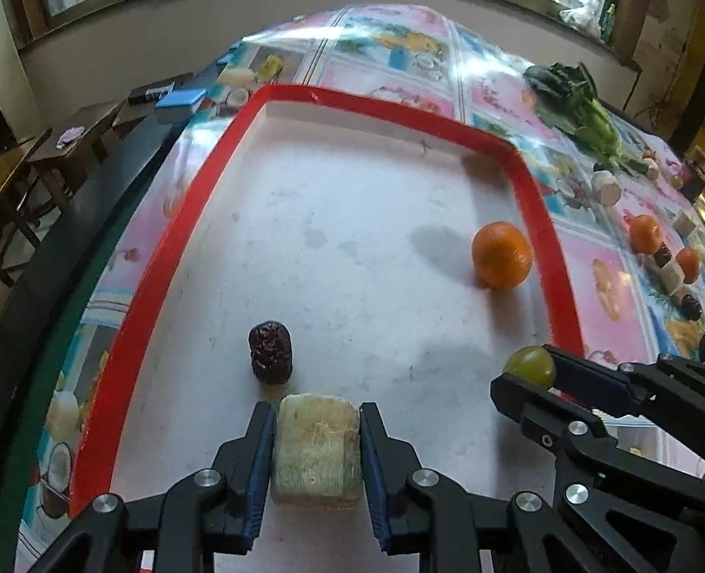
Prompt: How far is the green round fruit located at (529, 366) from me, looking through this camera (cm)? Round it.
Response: Roughly 12 cm.

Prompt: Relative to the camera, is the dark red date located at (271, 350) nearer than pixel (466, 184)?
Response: Yes.

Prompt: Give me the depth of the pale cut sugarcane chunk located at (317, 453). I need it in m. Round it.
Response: Roughly 0.08 m.

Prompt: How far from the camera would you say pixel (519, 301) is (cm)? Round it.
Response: Roughly 18 cm.

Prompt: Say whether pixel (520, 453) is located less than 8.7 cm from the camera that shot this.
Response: No.

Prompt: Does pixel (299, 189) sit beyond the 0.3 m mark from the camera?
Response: No.

